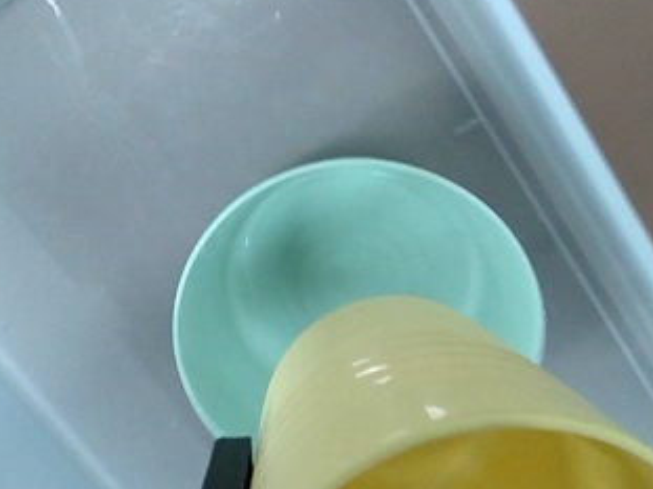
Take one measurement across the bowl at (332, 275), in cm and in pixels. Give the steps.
Actual size ≈ 12.0 cm
Edge pixels: (173, 325), (518, 241)
Size in the image = √((518 - 173)² + (325 - 241)²) = 355 px
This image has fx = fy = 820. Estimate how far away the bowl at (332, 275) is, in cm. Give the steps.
Distance from the camera = focal length · actual size / size in the image = 820 · 12.0 / 355 = 27.7 cm
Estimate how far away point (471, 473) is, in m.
0.211
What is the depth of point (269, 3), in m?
0.280
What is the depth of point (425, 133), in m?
0.291
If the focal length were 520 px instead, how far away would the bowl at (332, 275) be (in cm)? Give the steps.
Distance from the camera = focal length · actual size / size in the image = 520 · 12.0 / 355 = 17.6 cm
